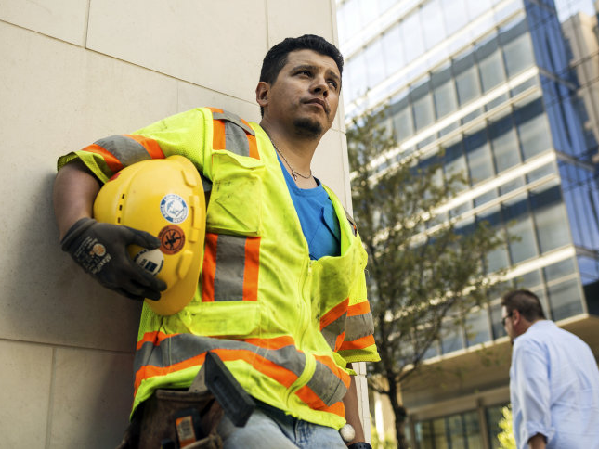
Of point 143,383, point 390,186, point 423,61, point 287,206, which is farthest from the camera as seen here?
point 423,61

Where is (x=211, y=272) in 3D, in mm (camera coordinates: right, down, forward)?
(-303, 165, 2422)

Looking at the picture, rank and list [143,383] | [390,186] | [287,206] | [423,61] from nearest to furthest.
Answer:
[143,383], [287,206], [390,186], [423,61]

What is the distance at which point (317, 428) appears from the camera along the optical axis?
2.40 m

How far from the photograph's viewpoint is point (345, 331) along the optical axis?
304 centimetres

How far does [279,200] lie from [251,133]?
361mm

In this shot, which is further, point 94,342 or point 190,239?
point 94,342

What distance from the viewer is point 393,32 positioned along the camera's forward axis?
27.8m

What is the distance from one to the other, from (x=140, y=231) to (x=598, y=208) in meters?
21.1

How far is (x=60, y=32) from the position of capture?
308cm

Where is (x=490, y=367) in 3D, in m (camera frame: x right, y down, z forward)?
(6.16, 4.62, 22.52)

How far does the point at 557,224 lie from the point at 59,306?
66.6ft

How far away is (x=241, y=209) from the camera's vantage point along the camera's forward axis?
2.54 metres

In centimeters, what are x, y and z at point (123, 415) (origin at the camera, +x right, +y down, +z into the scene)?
(-69, 75, 276)

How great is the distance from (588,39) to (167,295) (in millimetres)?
22850

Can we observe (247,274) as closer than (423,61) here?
Yes

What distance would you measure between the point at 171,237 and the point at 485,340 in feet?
66.8

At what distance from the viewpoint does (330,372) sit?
2450 millimetres

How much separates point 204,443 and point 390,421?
78.5 ft

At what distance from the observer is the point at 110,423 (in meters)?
2.71

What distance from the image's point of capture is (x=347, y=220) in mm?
3087

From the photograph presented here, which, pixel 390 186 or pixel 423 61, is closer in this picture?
pixel 390 186

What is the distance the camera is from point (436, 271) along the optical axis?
13.0 meters
